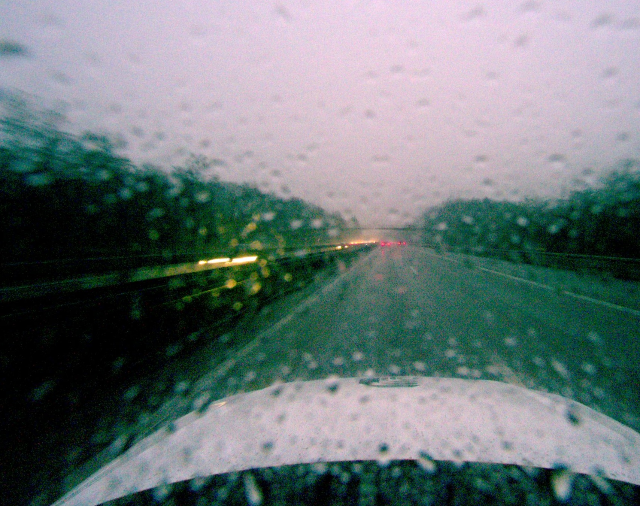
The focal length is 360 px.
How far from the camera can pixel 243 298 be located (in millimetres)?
9116

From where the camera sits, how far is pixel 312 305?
30.4 ft

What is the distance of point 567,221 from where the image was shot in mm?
50954

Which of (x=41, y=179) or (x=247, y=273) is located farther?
(x=41, y=179)

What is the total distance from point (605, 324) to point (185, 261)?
8.01 meters

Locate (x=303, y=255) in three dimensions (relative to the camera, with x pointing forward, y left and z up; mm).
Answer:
(19175, 704, -111)

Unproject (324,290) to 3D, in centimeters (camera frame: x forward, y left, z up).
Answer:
(1182, -20, -118)

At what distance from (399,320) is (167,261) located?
438 cm

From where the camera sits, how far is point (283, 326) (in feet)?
23.3

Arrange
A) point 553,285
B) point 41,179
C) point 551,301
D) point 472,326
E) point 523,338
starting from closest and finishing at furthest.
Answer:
point 523,338, point 472,326, point 551,301, point 553,285, point 41,179

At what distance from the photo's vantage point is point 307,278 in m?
13.7

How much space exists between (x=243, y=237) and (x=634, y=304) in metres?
17.0

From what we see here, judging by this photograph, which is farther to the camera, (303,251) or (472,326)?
(303,251)

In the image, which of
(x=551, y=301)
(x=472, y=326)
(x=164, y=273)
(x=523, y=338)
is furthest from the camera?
(x=551, y=301)

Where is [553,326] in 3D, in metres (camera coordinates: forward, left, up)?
(5.76, -4.06, -1.27)

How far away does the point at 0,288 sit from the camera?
181 inches

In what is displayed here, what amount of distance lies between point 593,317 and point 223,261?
16994 mm

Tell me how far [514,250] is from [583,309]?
53.1 ft

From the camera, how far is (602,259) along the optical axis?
1428 centimetres

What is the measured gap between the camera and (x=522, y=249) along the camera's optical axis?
21343 millimetres

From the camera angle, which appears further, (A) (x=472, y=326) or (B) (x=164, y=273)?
(B) (x=164, y=273)

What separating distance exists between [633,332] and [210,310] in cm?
755

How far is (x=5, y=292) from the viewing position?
448cm
